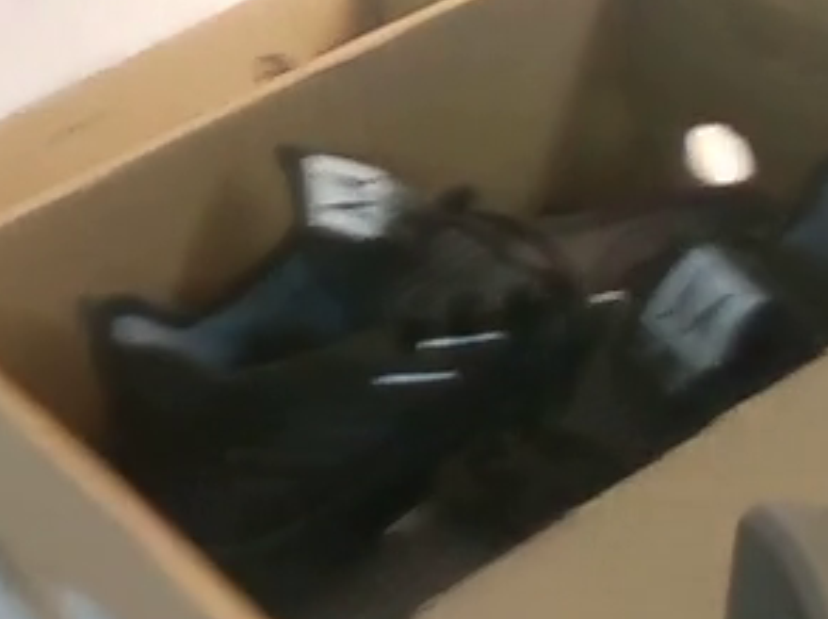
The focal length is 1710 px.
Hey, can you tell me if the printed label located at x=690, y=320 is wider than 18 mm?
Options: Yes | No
Yes
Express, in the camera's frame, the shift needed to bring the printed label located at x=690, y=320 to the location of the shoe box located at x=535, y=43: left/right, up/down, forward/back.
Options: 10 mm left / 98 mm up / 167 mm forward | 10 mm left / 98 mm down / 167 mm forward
10 mm left / 98 mm up / 167 mm forward
